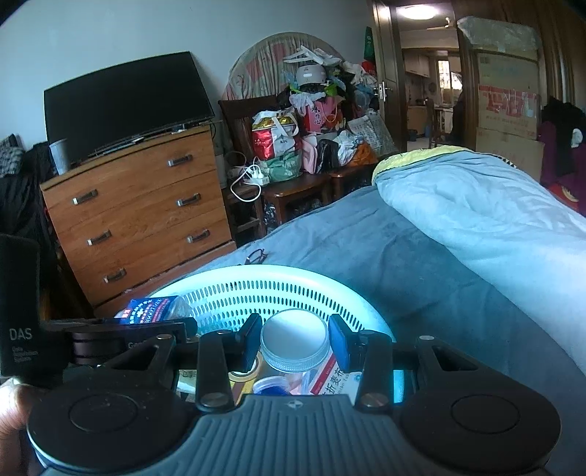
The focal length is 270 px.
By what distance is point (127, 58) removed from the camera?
1002 millimetres

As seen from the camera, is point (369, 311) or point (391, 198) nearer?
point (369, 311)

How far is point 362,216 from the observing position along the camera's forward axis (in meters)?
0.848

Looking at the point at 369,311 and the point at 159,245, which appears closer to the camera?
the point at 369,311

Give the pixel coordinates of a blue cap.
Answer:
[271, 385]

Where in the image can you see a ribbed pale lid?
(295, 342)

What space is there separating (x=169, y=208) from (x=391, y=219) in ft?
3.071

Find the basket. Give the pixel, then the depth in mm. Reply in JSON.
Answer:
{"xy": [293, 273], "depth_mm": 426}

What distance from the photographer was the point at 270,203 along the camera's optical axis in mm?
1497

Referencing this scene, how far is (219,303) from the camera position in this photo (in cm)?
43.9

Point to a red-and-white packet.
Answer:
(332, 381)

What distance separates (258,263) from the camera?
66.0 cm

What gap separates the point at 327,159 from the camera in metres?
1.667

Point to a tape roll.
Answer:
(242, 375)

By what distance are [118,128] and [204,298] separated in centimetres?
113.8

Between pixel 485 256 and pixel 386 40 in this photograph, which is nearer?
pixel 485 256

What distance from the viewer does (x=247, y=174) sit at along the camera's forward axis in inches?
57.68

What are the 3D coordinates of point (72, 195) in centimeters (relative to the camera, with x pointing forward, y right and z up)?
(81.3, -91.1, 23.9)

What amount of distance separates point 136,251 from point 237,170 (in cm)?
71.4

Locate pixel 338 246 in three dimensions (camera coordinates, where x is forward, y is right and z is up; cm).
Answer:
(70.5, 10.9, 2.0)

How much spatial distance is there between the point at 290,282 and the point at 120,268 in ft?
3.315

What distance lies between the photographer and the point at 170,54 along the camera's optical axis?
3.743ft

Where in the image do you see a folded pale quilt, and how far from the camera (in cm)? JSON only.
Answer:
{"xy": [476, 212], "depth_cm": 60.3}
